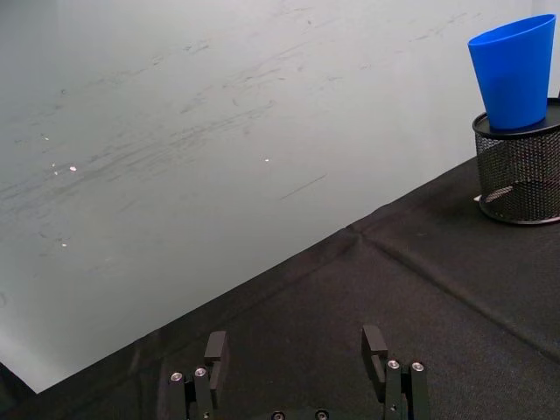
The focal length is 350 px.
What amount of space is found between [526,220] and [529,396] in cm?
18.1

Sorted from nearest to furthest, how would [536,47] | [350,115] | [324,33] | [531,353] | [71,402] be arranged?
[531,353], [536,47], [71,402], [324,33], [350,115]

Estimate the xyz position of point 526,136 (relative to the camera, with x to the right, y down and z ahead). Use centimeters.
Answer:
(21.3, -6.0, 29.7)

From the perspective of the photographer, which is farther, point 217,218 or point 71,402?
point 217,218

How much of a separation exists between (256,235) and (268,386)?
474 mm

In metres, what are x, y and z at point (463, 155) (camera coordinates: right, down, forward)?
(0.470, -0.128, 0.887)

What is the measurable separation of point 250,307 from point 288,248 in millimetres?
407

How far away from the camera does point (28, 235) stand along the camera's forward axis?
1.968 ft

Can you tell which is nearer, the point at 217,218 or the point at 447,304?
the point at 447,304

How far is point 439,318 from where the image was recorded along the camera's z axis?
283mm

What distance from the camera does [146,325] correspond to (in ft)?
2.401

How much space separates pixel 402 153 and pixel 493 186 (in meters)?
0.483

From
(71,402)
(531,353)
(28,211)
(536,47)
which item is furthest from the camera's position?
(28,211)

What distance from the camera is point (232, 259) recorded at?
0.749 metres

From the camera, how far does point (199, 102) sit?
63.1cm

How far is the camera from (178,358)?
0.356m

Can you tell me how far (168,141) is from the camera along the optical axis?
632mm

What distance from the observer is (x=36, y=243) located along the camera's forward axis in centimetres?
60.7

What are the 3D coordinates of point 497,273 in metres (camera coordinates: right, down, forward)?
(0.190, 0.060, 0.300)

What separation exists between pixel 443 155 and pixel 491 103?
590 mm

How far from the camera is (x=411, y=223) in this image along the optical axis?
407mm

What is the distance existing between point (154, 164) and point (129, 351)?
34.6 cm

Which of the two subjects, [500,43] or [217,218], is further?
[217,218]
